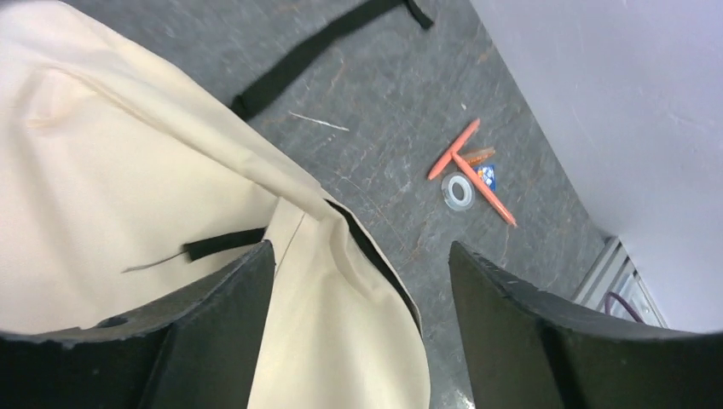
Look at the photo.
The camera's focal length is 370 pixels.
(1) If I wanted my jaws lined up with the orange pencil at (465, 168), how far would I slide sideways?
A. left by 13 centimetres
B. right by 13 centimetres
Solution: B. right by 13 centimetres
(2) Depth reading at the orange pencil at (465, 168)?
A. 47 centimetres
B. 29 centimetres
Solution: A. 47 centimetres
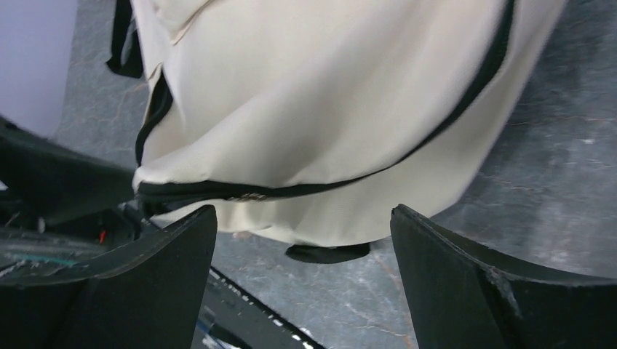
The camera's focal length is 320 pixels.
(3) If I wanted my jaws lined up with the partly undone black zipper at (155, 194), how far would I slide sideways?
A. left by 7 centimetres
B. right by 7 centimetres
Solution: A. left by 7 centimetres
(4) Depth reading at the partly undone black zipper at (155, 194)?
A. 9 centimetres
B. 15 centimetres
Solution: B. 15 centimetres
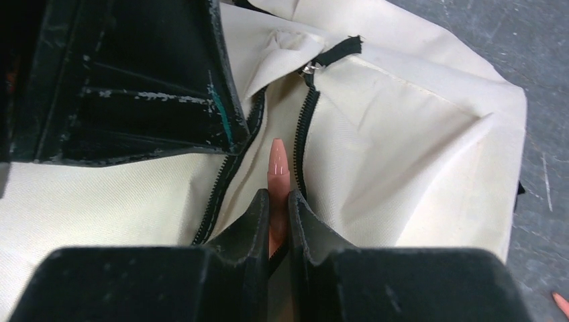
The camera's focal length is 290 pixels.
(5) If I wanted my jaws lined up with the cream canvas student bag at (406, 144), how far would I slide sideways?
A. right by 8 centimetres
B. left by 8 centimetres
Solution: A. right by 8 centimetres
(6) Depth reading at the cream canvas student bag?
A. 9 centimetres
B. 19 centimetres
Solution: B. 19 centimetres
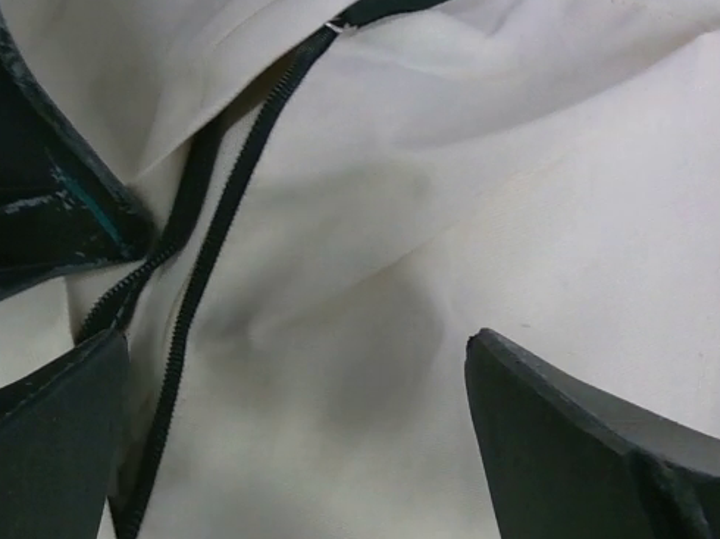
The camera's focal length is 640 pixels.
(7) If I wanted my jaws lined up with the cream canvas student bag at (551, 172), how far would I slide sideways?
A. right by 8 centimetres
B. left by 8 centimetres
Solution: A. right by 8 centimetres
(8) Depth reading at the cream canvas student bag?
A. 5 centimetres
B. 19 centimetres
C. 9 centimetres
D. 2 centimetres
Solution: B. 19 centimetres
